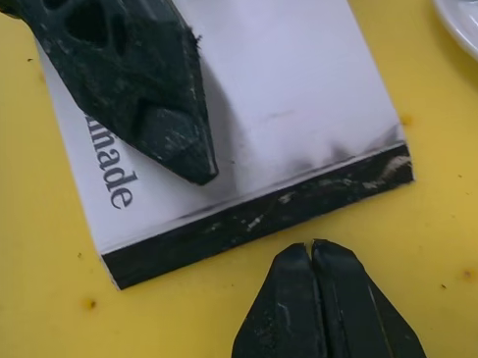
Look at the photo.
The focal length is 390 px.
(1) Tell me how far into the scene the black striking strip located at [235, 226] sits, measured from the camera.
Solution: 9.9 cm
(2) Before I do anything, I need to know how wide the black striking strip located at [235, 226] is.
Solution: 1.0 cm
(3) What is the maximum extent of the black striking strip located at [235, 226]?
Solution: 8.3 cm
